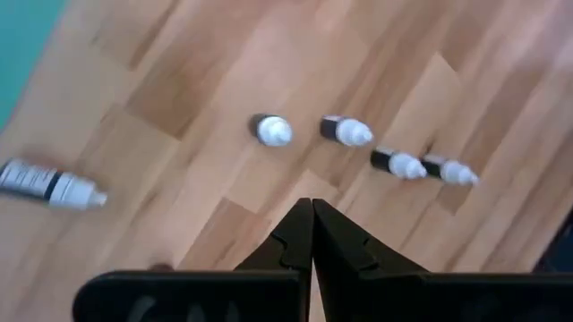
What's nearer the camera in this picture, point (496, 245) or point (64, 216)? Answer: point (64, 216)
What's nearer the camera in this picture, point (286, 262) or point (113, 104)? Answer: point (286, 262)
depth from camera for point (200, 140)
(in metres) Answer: 0.191
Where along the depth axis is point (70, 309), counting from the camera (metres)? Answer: 0.184
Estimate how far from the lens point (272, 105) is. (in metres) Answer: 0.203
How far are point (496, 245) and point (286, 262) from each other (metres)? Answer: 0.372
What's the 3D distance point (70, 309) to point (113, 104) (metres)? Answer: 0.135
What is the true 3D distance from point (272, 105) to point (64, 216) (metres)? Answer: 0.147
